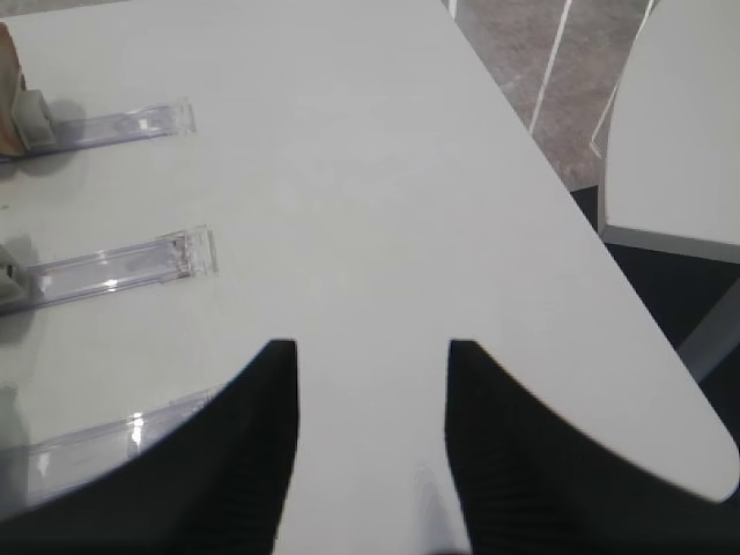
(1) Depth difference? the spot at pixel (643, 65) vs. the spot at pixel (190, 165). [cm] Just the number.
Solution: 13.7
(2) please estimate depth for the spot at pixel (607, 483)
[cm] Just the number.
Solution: 6.7
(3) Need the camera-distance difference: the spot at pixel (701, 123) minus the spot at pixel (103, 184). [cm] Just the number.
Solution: 9.6
